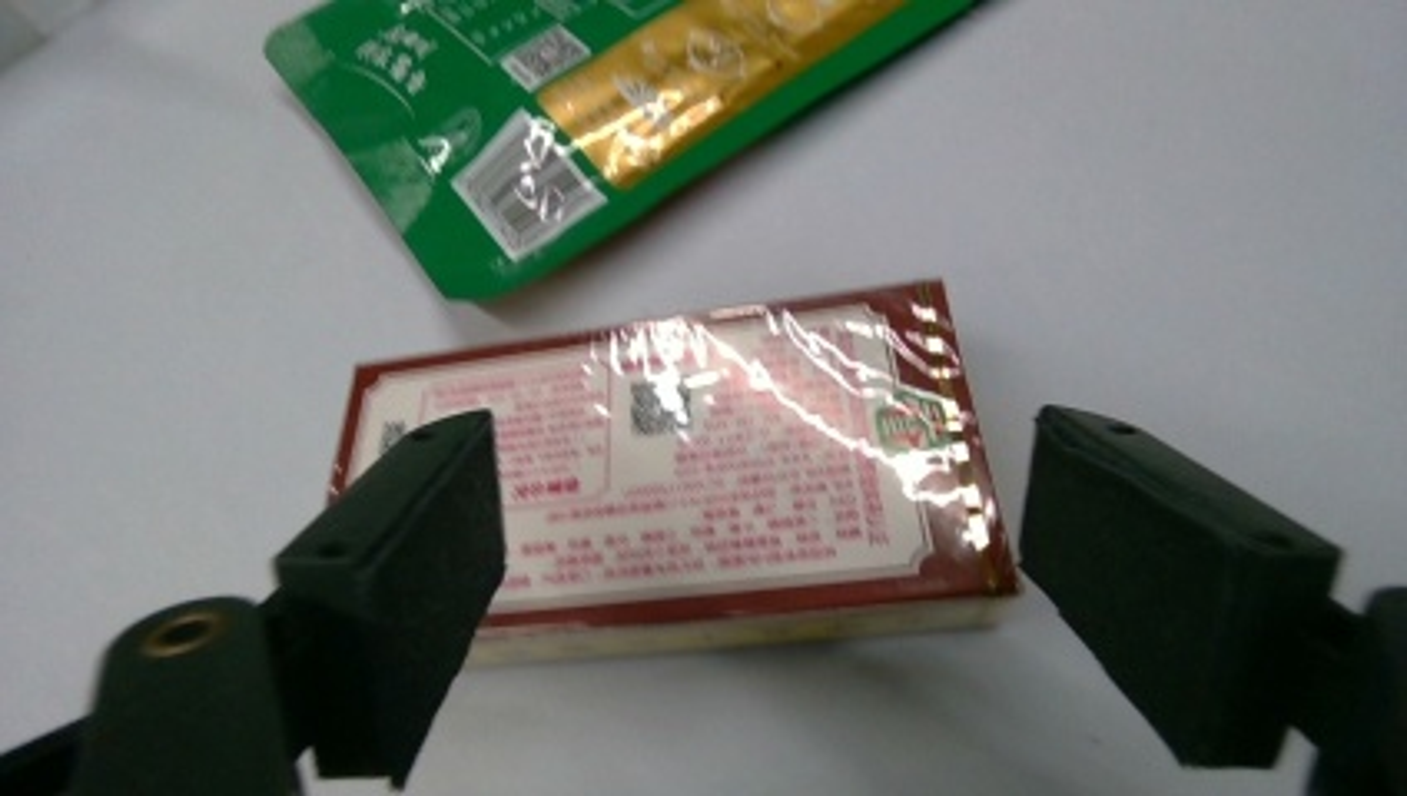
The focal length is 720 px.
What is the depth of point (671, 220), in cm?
18.6
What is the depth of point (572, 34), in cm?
20.9
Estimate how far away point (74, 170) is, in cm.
25.0
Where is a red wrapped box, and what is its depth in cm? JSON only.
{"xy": [671, 482], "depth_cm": 12.6}
